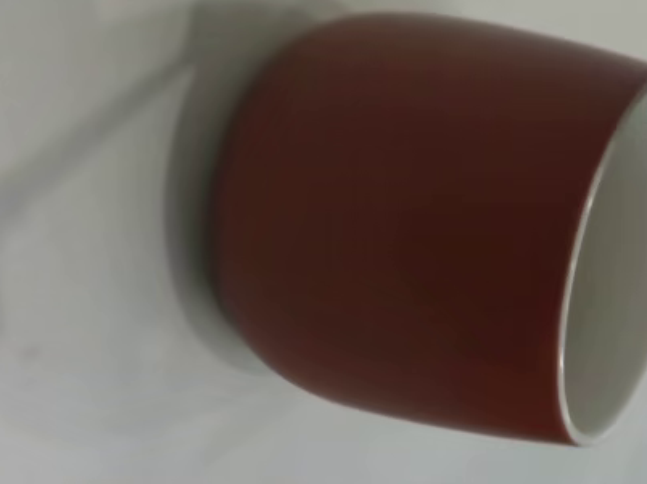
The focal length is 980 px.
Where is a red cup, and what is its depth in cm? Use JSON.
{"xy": [448, 233], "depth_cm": 18.8}
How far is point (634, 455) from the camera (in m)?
0.637
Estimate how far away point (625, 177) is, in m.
0.238
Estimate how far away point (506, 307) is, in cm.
18.5
